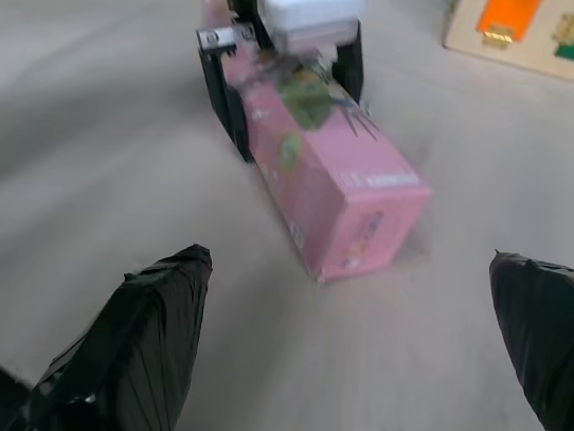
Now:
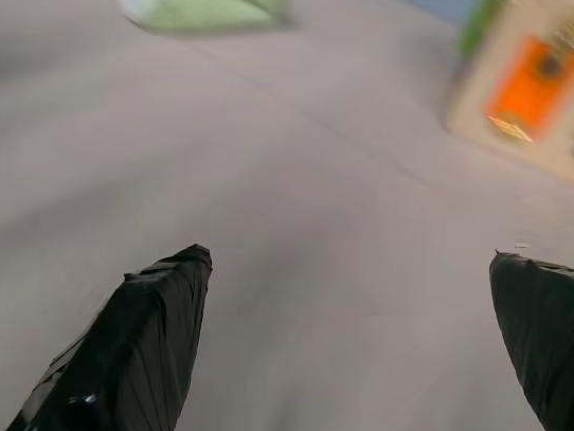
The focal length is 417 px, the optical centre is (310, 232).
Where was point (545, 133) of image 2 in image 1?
[527, 35]
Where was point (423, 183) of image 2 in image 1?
[433, 86]
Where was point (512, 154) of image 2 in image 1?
[501, 59]
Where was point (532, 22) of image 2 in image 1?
out of view
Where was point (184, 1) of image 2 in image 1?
out of view
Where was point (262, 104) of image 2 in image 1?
hidden
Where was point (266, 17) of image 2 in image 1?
out of view
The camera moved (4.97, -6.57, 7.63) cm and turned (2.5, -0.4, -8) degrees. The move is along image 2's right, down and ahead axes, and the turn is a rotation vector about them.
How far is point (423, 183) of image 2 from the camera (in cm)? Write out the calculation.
Match in image 1: (433, 86)
Lens distortion: small
Corrected for the turn = (433, 86) rotated by (-2.5, 0.4, 8) degrees = (452, 124)
Disparity in y = 124 - 183 = -59 px
Pixels from centre = 124 - 232 = -108 px
Depth = (focal length · move down - pixels from centre · move ahead) / disparity = (417 · (-6.57) - (-108) · 7.63) / (-59) = (-2739.69 - (-824.04)) / (-59) = -1915.65 / (-59) = 32.5 cm
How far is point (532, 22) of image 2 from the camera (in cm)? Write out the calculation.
Match in image 1: out of view, so can't triangulate
Estimated depth ≈ 30.7 cm
